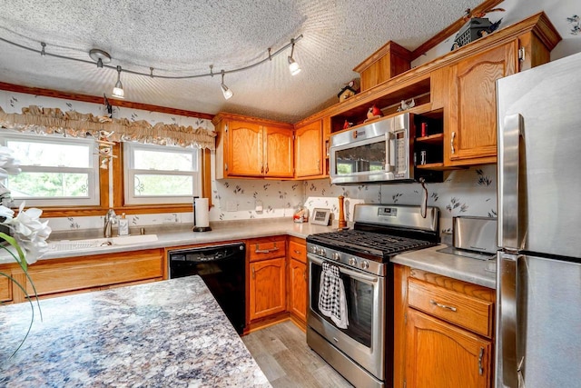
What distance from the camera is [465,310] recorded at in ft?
3.90

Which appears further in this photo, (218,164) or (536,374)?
(218,164)

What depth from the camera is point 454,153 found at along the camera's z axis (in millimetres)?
1471

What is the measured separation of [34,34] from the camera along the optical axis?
151 cm

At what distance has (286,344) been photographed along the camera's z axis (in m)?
2.19

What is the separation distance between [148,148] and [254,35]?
1.73 m

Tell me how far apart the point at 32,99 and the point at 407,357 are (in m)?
3.51

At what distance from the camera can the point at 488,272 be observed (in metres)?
1.16

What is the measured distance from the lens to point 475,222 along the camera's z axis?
5.06 feet

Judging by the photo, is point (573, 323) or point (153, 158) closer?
point (573, 323)

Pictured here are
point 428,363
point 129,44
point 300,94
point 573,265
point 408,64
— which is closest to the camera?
point 573,265

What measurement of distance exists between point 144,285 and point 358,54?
199 centimetres

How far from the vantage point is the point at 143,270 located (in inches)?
77.5

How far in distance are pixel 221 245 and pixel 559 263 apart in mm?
2075

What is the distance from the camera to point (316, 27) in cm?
154

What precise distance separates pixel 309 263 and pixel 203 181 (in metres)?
1.55

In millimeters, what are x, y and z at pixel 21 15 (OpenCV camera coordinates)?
(-1478, -977, 1365)

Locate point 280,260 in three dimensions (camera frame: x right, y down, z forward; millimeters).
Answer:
(-97, 676, 2535)

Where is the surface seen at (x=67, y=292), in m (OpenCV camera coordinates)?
(-1.57, 0.69, 1.75)

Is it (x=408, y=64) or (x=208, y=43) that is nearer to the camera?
(x=208, y=43)

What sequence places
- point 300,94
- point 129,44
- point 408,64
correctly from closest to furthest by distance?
point 129,44, point 408,64, point 300,94

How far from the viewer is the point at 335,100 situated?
2.71 metres

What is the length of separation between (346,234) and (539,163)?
54.3 inches
